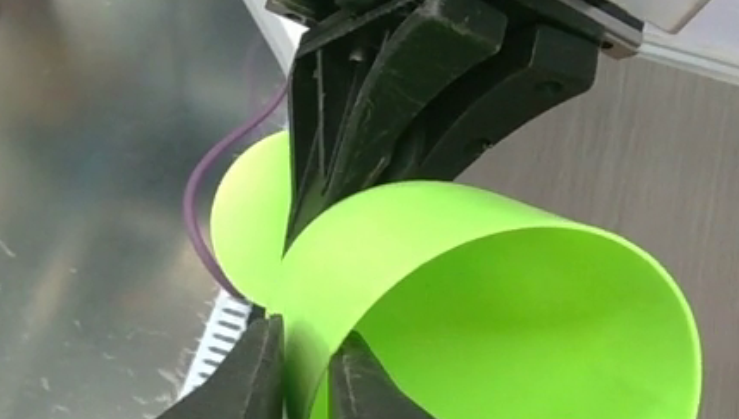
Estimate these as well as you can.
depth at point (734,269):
25.2in
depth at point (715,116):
27.7in
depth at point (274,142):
11.3in
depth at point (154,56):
26.7in
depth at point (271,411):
4.3in
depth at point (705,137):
27.3in
